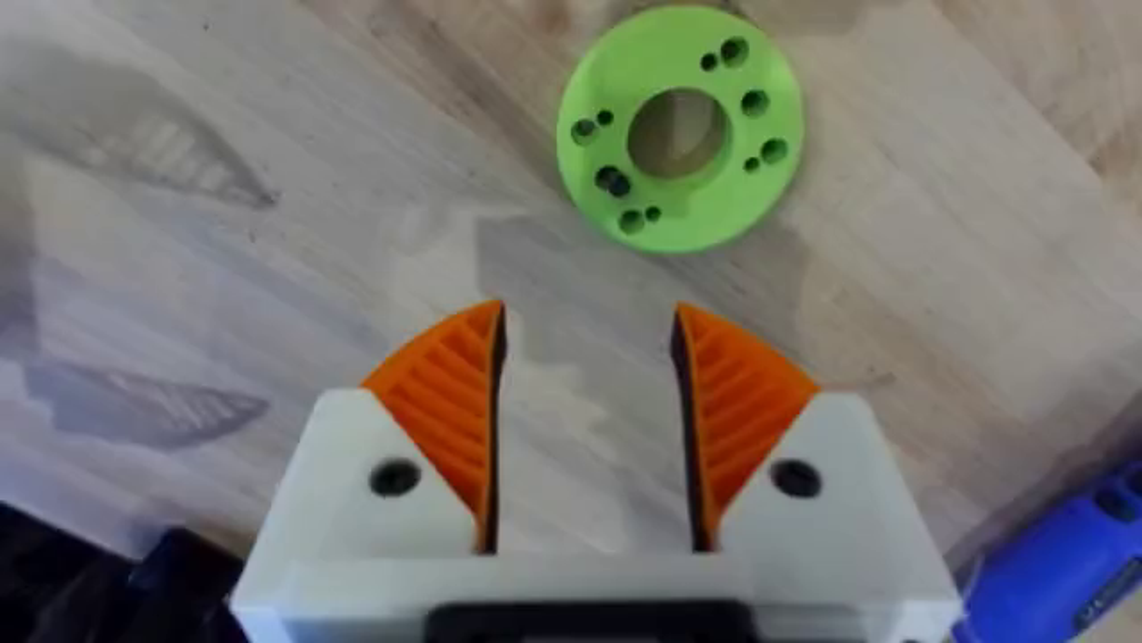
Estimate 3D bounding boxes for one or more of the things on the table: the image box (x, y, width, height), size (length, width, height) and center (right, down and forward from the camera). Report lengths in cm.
1. green round disc: [557, 7, 248, 247]; [8.6, 8.4, 2.1]; [3.9, -7.0, 24.3] cm

